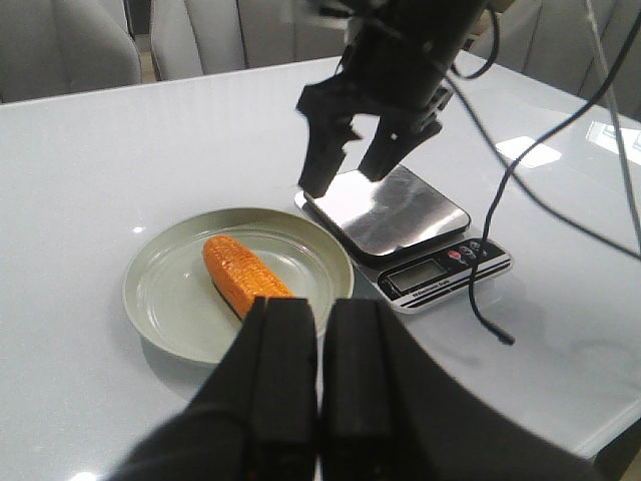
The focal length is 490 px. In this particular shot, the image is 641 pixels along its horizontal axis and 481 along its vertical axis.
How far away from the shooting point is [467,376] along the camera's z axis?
1.289 ft

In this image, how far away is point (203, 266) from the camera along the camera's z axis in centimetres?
46.5

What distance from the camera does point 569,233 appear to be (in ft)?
1.828

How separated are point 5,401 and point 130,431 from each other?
0.320 ft

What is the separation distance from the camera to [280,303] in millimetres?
108

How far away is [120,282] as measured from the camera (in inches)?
17.92

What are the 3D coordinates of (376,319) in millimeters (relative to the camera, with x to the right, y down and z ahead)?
(12, 21, 105)

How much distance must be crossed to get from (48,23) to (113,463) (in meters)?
0.927

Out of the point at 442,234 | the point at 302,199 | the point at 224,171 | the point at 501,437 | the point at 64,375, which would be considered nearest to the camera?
the point at 501,437

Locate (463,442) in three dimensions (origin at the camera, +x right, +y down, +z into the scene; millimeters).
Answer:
(18, 29, 64)

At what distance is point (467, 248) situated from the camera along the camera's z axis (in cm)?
48.6

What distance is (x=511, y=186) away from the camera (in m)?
0.635

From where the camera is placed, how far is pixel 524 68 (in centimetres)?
112.0

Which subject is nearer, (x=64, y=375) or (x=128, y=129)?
(x=64, y=375)

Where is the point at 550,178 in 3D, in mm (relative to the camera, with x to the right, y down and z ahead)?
(304, -52, 656)

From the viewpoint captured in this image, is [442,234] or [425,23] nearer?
[425,23]

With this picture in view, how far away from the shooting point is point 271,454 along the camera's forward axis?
72mm

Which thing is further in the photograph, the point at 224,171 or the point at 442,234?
the point at 224,171

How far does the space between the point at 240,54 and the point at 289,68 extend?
0.316 m

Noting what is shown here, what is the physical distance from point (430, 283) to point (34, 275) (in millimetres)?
364

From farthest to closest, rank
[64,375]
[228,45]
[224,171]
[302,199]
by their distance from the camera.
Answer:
[228,45] → [224,171] → [302,199] → [64,375]

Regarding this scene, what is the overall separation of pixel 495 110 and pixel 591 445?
1.976ft

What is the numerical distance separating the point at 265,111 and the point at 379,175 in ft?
1.349
